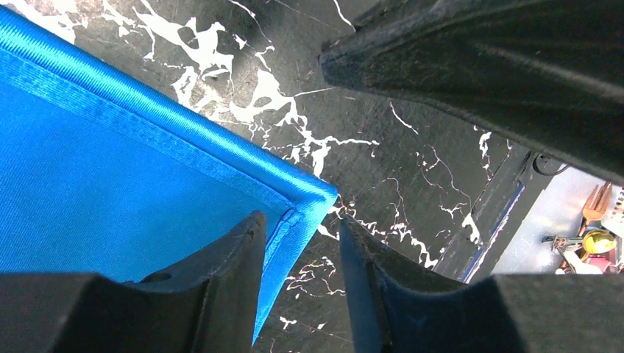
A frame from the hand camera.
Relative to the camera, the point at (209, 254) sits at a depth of 9.2 centimetres.
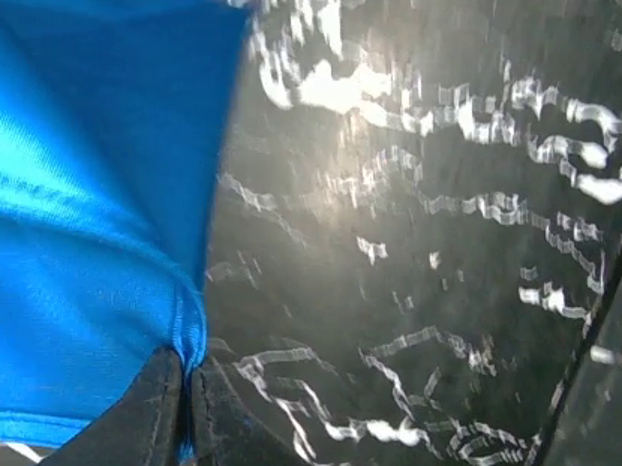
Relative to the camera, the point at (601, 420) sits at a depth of 39.3 centimetres.
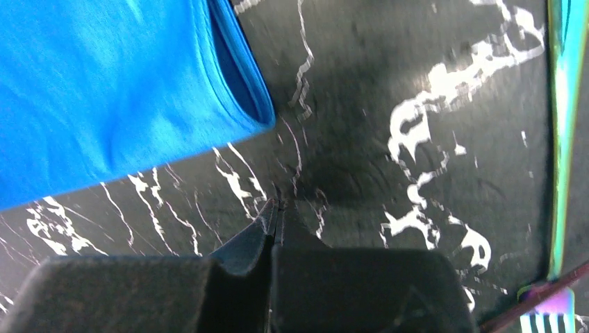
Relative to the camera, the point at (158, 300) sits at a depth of 3.0 centimetres.
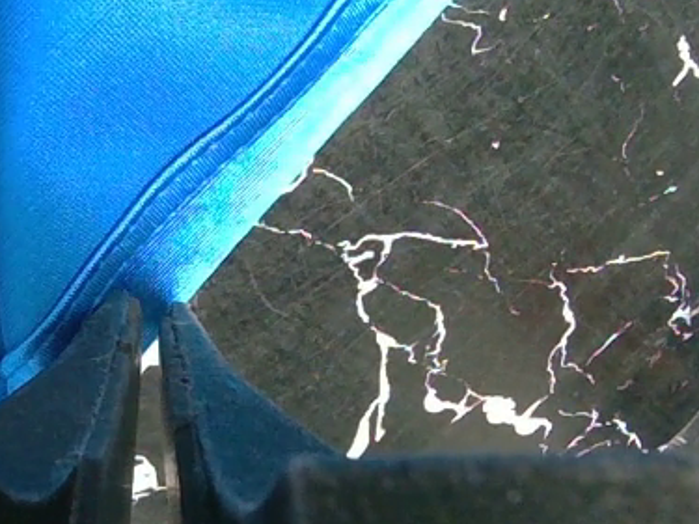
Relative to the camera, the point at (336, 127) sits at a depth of 16.0 centimetres.
